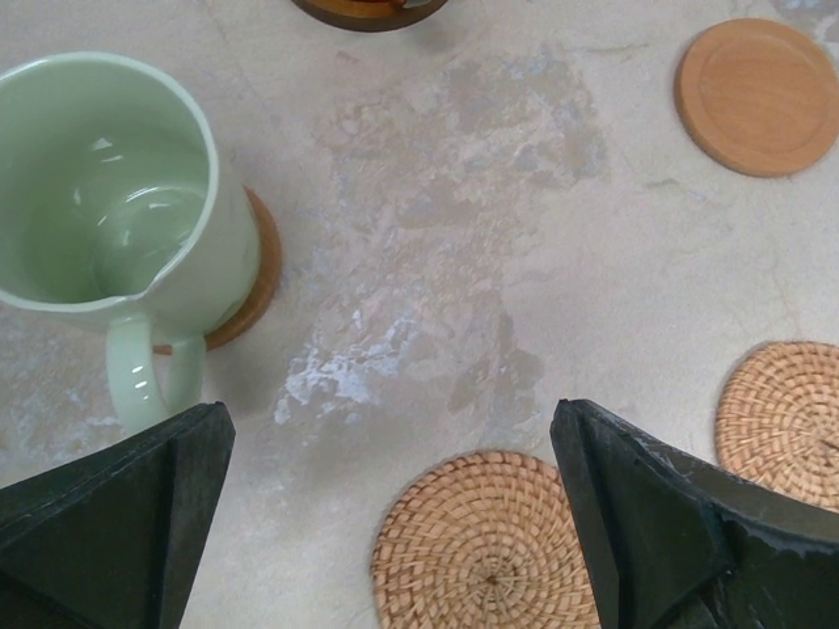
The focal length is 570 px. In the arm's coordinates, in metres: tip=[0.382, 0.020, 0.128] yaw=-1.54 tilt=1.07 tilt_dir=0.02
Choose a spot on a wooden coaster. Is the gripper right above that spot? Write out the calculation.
Wooden coaster: at (757, 84)
Where the gripper would land: (400, 433)
Offset right in the image ~ 0.187 m
Offset up in the image ~ 0.182 m
Image right, in the arm's axes = (cos(yaw), sin(yaw)) = (cos(-1.54), sin(-1.54)) = (0.031, -1.000)
Image up, in the arm's axes = (-sin(yaw), cos(yaw)) = (1.000, 0.031)
Move = offset right * image right + offset up * image up = 0.187 * (0.031, -1.000) + 0.182 * (1.000, 0.031) = (0.188, -0.181) m
Target = tip + move = (0.382, 0.020) + (0.188, -0.181) = (0.570, -0.161) m
Distance to move = sqrt(0.188**2 + (-0.181)**2) = 0.261 m
Lined up (within 0.02 m)? 0.261 >= 0.02, so no
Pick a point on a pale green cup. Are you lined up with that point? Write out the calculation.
Pale green cup: at (93, 216)
Where the gripper would land: (400, 433)
Offset right in the image ~ -0.133 m
Offset up in the image ~ 0.088 m
Image right, in the arm's axes = (cos(yaw), sin(yaw)) = (cos(-1.54), sin(-1.54)) = (0.031, -1.000)
Image up, in the arm's axes = (-sin(yaw), cos(yaw)) = (1.000, 0.031)
Move = offset right * image right + offset up * image up = -0.133 * (0.031, -1.000) + 0.088 * (1.000, 0.031) = (0.084, 0.136) m
Target = tip + move = (0.382, 0.020) + (0.084, 0.136) = (0.466, 0.156) m
Distance to move = sqrt(0.084**2 + 0.136**2) = 0.160 m
Lined up (within 0.02 m)? 0.160 >= 0.02, so no
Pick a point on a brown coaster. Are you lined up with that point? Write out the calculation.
Brown coaster: at (262, 291)
Where the gripper would land: (400, 433)
Offset right in the image ~ -0.064 m
Offset up in the image ~ 0.063 m
Image right, in the arm's axes = (cos(yaw), sin(yaw)) = (cos(-1.54), sin(-1.54)) = (0.031, -1.000)
Image up, in the arm's axes = (-sin(yaw), cos(yaw)) = (1.000, 0.031)
Move = offset right * image right + offset up * image up = -0.064 * (0.031, -1.000) + 0.063 * (1.000, 0.031) = (0.061, 0.066) m
Target = tip + move = (0.382, 0.020) + (0.061, 0.066) = (0.443, 0.086) m
Distance to move = sqrt(0.061**2 + 0.066**2) = 0.090 m
Lined up (within 0.02 m)? 0.090 >= 0.02, so no
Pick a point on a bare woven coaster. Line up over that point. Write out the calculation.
Bare woven coaster: at (818, 435)
Where the gripper would land: (400, 433)
Offset right in the image ~ 0.196 m
Offset up in the image ~ 0.000 m
Image right, in the arm's axes = (cos(yaw), sin(yaw)) = (cos(-1.54), sin(-1.54)) = (0.031, -1.000)
Image up, in the arm's axes = (-sin(yaw), cos(yaw)) = (1.000, 0.031)
Move = offset right * image right + offset up * image up = 0.196 * (0.031, -1.000) + 0.000 * (1.000, 0.031) = (0.006, -0.196) m
Target = tip + move = (0.382, 0.020) + (0.006, -0.196) = (0.388, -0.176) m
Distance to move = sqrt(0.006**2 + (-0.196)**2) = 0.196 m
Lined up before the move (within 0.02 m)? 0.196 >= 0.02, so no
